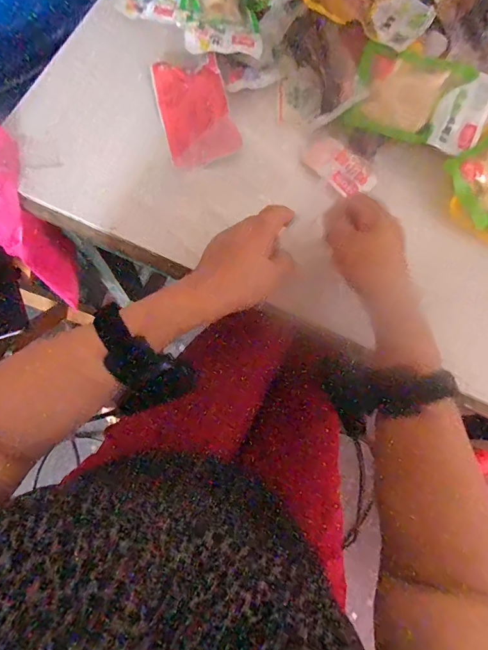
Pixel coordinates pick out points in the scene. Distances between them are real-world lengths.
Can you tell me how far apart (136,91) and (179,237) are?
0.170 metres

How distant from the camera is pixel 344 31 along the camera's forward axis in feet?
1.323

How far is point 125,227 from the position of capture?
0.395 m

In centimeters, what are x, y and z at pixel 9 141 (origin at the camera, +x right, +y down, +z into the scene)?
(-24.4, -19.1, 40.6)

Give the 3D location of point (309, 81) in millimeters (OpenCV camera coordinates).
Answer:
(71, -266, 429)

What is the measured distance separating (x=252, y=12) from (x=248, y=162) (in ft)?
0.571

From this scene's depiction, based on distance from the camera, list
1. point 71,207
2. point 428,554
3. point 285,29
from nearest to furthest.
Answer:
1. point 428,554
2. point 71,207
3. point 285,29

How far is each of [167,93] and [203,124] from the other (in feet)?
0.188

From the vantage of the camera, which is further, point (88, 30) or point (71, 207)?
point (88, 30)

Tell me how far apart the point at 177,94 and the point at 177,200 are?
0.122 meters

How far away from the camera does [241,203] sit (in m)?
0.417

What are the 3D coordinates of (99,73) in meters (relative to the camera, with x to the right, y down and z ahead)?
(-0.159, -0.276, 0.429)

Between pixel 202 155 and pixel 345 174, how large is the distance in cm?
15.1

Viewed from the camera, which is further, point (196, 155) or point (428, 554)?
point (196, 155)

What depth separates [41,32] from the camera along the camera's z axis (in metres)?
0.732

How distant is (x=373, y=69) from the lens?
1.309ft

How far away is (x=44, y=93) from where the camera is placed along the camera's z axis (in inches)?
16.45

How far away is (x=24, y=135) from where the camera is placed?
0.405m

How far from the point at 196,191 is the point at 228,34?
0.167m

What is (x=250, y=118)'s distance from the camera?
0.421 m

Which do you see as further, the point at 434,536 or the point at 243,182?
the point at 243,182

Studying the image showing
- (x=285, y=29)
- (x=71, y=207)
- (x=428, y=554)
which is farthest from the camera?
(x=285, y=29)

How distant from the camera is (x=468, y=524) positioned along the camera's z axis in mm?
279
